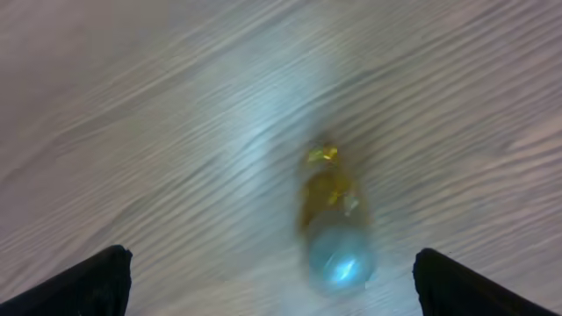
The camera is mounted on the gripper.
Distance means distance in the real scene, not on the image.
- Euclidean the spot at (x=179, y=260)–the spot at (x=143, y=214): 62 mm.
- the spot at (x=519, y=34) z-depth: 243 mm.
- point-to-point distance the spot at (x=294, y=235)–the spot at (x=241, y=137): 111 mm.
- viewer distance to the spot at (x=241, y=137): 278 mm.
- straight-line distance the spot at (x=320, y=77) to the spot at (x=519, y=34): 172 mm.
